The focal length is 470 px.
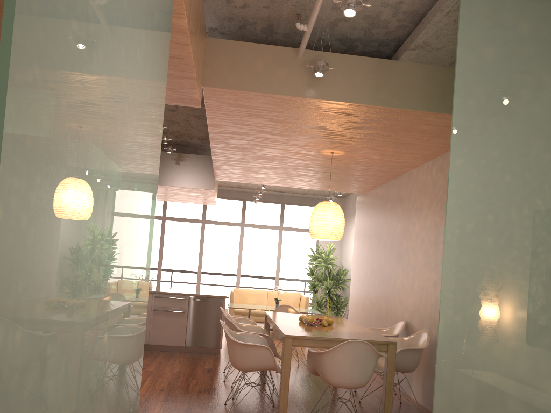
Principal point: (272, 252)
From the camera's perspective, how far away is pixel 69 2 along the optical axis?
0.80m

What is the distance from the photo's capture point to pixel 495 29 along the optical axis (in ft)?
9.58

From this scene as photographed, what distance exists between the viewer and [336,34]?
4.00 m

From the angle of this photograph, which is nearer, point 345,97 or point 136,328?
point 136,328

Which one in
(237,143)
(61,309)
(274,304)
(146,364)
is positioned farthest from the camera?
(274,304)

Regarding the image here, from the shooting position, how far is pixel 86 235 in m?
1.00

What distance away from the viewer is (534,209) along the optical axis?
2.92 metres

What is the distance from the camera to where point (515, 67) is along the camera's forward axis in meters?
2.93

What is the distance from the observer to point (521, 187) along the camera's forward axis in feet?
9.55

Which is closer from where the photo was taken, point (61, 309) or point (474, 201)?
point (61, 309)

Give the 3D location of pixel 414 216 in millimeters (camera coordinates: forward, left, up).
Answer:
(5925, -1779, 451)

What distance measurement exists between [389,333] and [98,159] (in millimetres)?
5512

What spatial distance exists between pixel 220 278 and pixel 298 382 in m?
6.77

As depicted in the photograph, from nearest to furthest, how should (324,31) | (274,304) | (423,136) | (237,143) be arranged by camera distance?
(324,31), (423,136), (237,143), (274,304)

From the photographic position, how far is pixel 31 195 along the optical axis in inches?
28.0

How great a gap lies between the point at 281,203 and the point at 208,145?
4.65 meters

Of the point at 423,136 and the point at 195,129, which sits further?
the point at 195,129

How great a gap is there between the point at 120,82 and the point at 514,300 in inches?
103

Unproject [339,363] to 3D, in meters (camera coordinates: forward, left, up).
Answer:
(3.95, -0.56, -0.92)

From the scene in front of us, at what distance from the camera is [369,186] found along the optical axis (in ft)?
24.8

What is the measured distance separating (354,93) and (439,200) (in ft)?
6.31

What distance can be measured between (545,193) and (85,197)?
285 centimetres

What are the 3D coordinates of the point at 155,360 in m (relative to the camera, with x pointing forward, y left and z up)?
(6.50, 1.59, -1.48)
